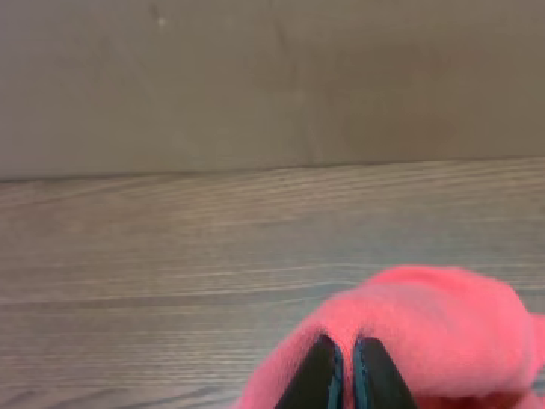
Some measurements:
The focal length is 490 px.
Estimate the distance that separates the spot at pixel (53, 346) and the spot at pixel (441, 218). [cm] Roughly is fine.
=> 44
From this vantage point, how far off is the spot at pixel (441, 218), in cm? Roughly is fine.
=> 53
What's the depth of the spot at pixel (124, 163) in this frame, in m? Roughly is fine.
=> 0.63
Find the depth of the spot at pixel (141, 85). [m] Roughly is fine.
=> 0.50
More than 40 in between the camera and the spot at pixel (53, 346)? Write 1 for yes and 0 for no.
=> 0
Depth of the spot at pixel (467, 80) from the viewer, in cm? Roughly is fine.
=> 45
